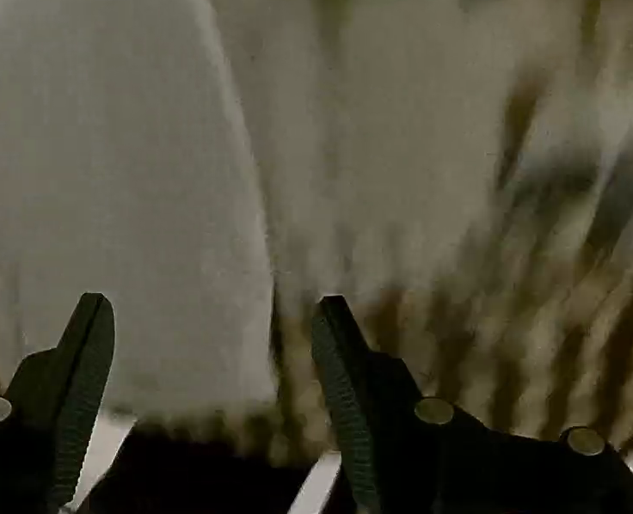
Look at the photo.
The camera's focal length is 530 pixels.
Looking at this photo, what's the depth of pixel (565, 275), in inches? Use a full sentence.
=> In camera coordinates, pixel (565, 275) has a depth of 9.0 in.
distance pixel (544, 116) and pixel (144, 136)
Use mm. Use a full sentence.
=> The Euclidean distance from pixel (544, 116) to pixel (144, 136) measures 176 mm.
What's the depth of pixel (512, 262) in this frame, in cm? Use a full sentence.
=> The estimated depth of pixel (512, 262) from the camera is 23.1 cm.
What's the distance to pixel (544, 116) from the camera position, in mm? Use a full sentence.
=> Pixel (544, 116) lies at roughly 189 mm from the camera.
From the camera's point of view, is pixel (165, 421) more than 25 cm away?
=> Yes.
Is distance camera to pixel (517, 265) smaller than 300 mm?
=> Yes.
